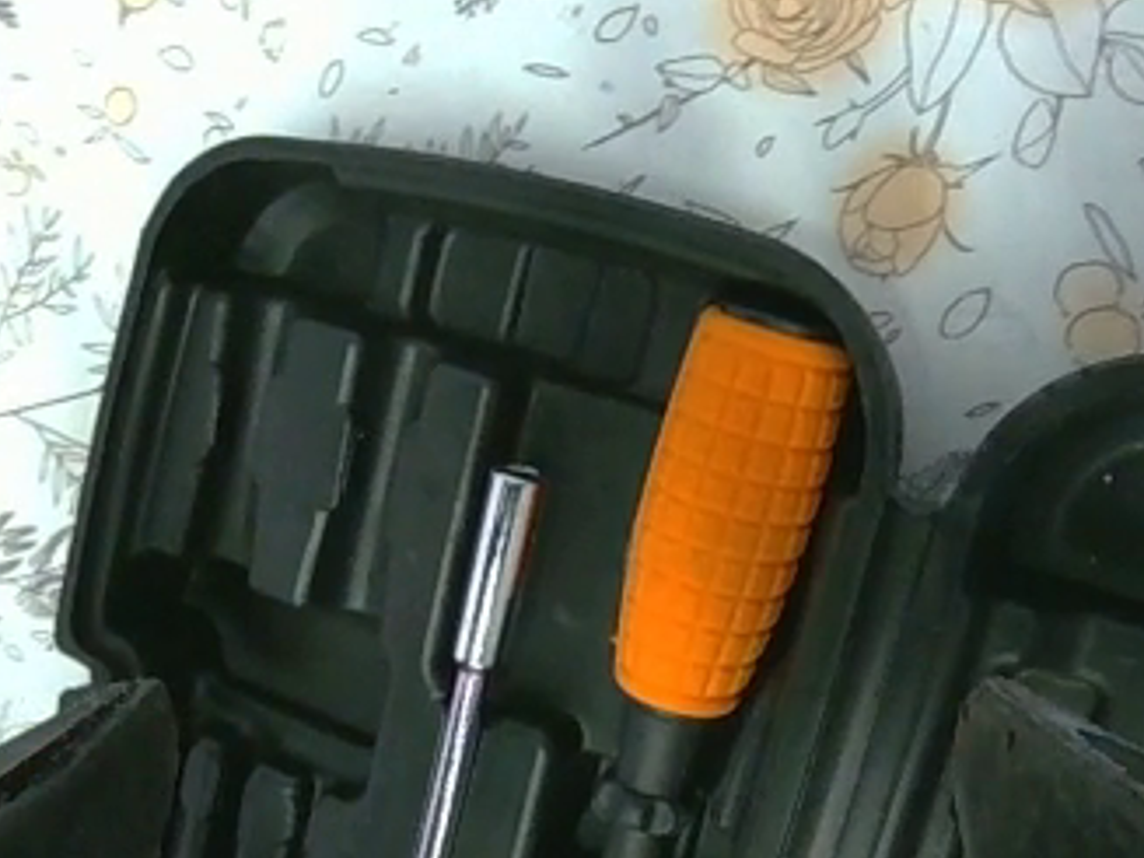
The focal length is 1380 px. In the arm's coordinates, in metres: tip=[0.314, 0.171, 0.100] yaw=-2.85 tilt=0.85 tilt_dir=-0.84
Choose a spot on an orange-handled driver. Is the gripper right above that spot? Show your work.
Orange-handled driver: at (750, 425)
Going straight down, the gripper lands at: (739, 626)
Gap right in the picture ≈ 0.002 m
Gap up in the picture ≈ 0.030 m
Picture right, in the arm's axes = (cos(yaw), sin(yaw)) = (cos(-2.85), sin(-2.85)) = (-0.958, -0.287)
Picture up, in the arm's axes = (-sin(yaw), cos(yaw)) = (0.287, -0.958)
Move = gap right * picture right + gap up * picture up = 0.002 * (-0.958, -0.287) + 0.030 * (0.287, -0.958) = (0.007, -0.029) m
Target = tip + move = (0.314, 0.171) + (0.007, -0.029) = (0.321, 0.142) m
Length of the move = sqrt(0.007^2 + (-0.029)^2) = 0.030 m
Lined up (within 0.02 m)? 0.030 >= 0.02, so no
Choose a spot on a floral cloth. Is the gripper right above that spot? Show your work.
Floral cloth: at (1124, 22)
Going straight down, the gripper lands at: (739, 626)
Gap right in the picture ≈ 0.047 m
Gap up in the picture ≈ 0.089 m
Picture right, in the arm's axes = (cos(yaw), sin(yaw)) = (cos(-2.85), sin(-2.85)) = (-0.958, -0.287)
Picture up, in the arm's axes = (-sin(yaw), cos(yaw)) = (0.287, -0.958)
Move = gap right * picture right + gap up * picture up = 0.047 * (-0.958, -0.287) + 0.089 * (0.287, -0.958) = (-0.019, -0.099) m
Target = tip + move = (0.314, 0.171) + (-0.019, -0.099) = (0.295, 0.072) m
Length of the move = sqrt((-0.019)^2 + (-0.099)^2) = 0.101 m
Lined up (within 0.02 m)? 0.101 >= 0.02, so no
